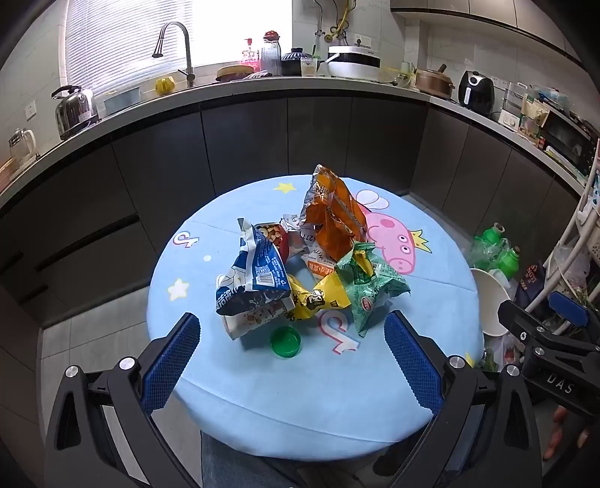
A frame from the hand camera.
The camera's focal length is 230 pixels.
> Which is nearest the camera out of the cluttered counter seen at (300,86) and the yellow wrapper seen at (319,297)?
That would be the yellow wrapper.
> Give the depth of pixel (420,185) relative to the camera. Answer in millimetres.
Looks like 1482 millimetres.
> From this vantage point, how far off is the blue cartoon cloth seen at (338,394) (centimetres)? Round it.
It's about 22 centimetres away.
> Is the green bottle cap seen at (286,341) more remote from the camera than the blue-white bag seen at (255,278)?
Yes.
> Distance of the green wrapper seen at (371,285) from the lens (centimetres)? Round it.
I'd estimate 26 centimetres.
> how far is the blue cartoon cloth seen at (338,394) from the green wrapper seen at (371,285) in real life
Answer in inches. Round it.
They're about 5 inches apart.
